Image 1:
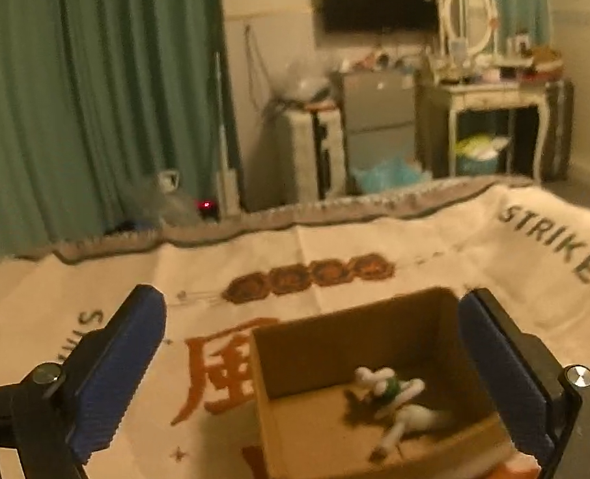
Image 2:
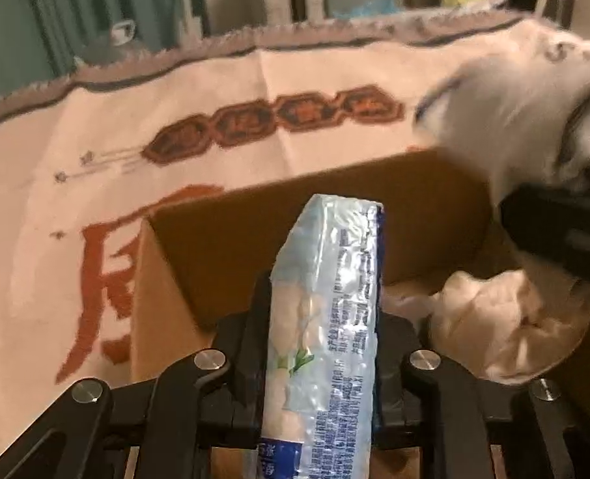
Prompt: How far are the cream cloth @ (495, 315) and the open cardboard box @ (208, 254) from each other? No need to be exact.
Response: 14 cm

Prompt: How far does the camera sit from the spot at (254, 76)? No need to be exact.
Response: 42 cm

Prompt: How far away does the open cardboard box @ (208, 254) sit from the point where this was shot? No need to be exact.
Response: 21 cm

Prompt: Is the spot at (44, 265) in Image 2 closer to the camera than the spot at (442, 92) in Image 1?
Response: yes

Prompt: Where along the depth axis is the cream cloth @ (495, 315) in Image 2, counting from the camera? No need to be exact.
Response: 16 cm

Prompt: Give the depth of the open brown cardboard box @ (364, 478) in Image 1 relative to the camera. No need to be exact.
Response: 24 cm

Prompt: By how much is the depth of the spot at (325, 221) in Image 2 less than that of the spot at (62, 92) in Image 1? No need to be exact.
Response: 166 cm

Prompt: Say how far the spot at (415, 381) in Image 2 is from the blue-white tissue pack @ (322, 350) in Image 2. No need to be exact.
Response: 2 cm

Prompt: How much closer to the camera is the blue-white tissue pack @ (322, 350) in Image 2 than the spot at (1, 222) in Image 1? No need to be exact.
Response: 106 cm

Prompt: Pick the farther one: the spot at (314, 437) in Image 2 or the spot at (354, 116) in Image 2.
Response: the spot at (354, 116) in Image 2

